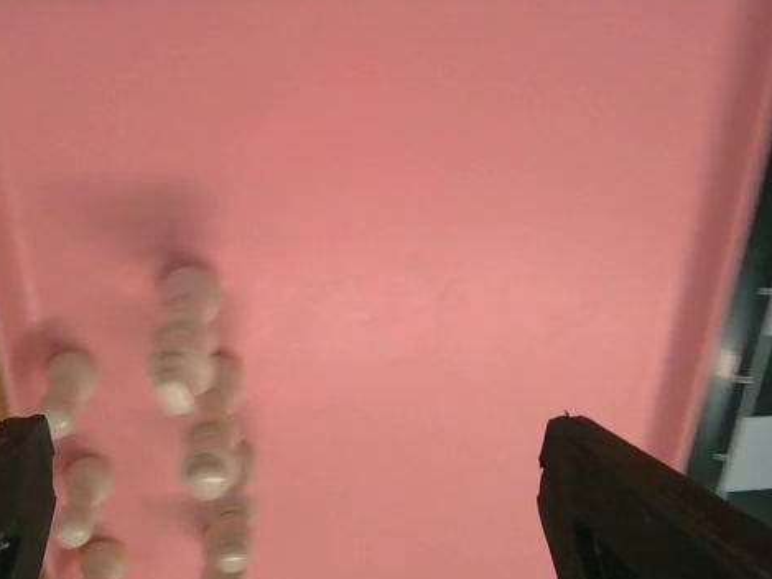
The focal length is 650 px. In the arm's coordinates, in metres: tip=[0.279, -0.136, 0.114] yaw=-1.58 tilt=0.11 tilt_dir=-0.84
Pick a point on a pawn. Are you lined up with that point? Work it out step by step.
Pawn: at (89, 477)
Where the gripper would land: (269, 222)
Error right in the picture ≈ -0.061 m
Error up in the picture ≈ -0.086 m
Picture right, in the arm's axes = (cos(yaw), sin(yaw)) = (cos(-1.58), sin(-1.58)) = (-0.009, -1.000)
Picture up, in the arm's axes = (-sin(yaw), cos(yaw)) = (1.000, -0.009)
Move = error right · picture right + error up · picture up = -0.061 · (-0.009, -1.000) + (-0.086) · (1.000, -0.009) = (-0.085, 0.062) m
New position = tip + move = (0.279, -0.136) + (-0.085, 0.062) = (0.194, -0.074) m
Length of the move = √((-0.085)² + 0.062²) = 0.105 m
Lined up (within 0.02 m)? 0.105 ≥ 0.02, so no
